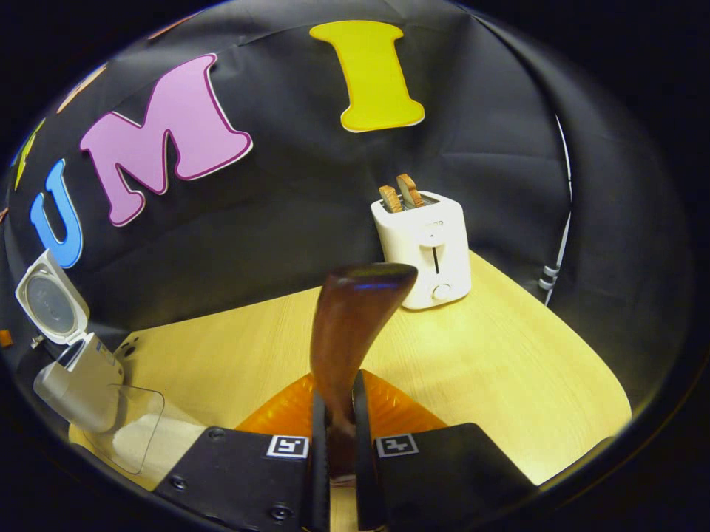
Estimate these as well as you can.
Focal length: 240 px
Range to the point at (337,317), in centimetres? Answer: 8.1 cm
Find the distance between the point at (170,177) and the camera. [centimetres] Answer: 30.3 cm
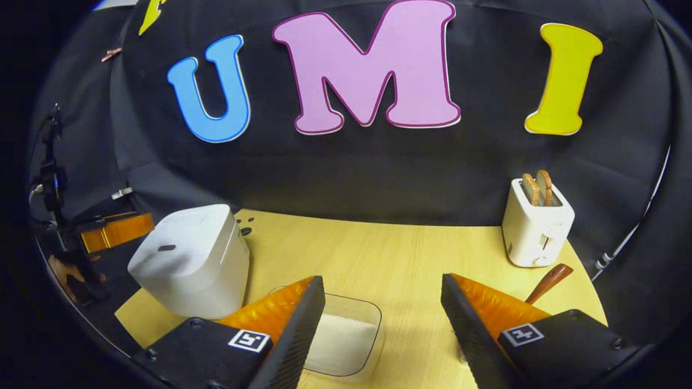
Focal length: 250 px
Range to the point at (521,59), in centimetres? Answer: 29.6 cm
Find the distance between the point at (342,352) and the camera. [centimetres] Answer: 33.7 cm
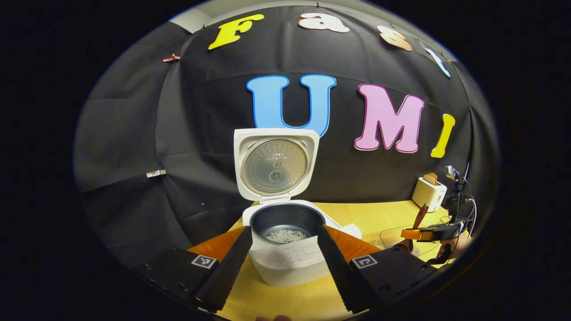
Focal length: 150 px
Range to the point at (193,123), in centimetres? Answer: 54.7 cm
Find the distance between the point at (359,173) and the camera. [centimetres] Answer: 58.1 cm
